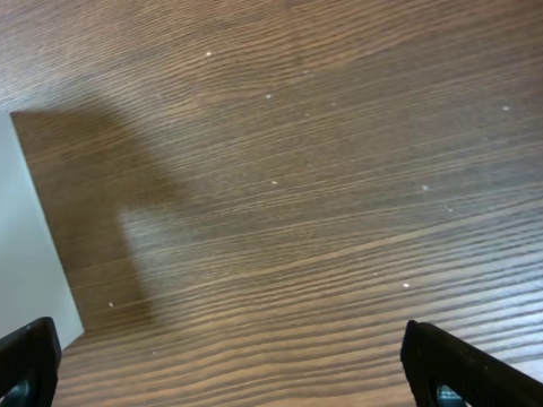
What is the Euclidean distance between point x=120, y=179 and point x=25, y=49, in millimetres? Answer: ~122 millimetres.
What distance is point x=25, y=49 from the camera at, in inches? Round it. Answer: ~10 inches.
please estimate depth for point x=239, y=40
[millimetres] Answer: ~247 millimetres.
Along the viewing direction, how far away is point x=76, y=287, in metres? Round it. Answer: ~0.28 metres.
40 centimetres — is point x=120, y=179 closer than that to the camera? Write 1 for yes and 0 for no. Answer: 1
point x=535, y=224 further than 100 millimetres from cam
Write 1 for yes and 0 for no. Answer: 1
